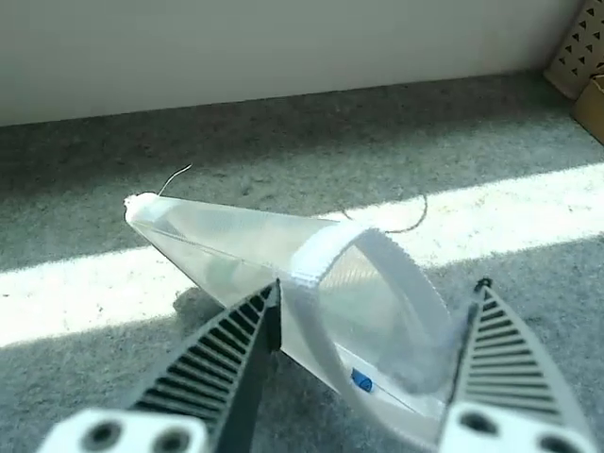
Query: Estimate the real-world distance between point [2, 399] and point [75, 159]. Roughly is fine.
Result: 22 cm
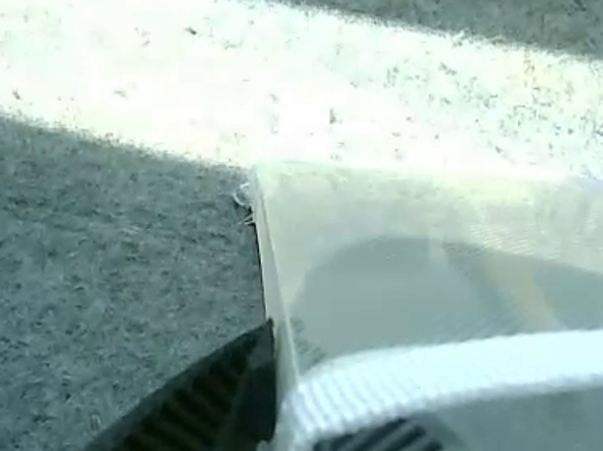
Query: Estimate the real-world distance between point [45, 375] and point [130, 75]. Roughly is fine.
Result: 13 cm
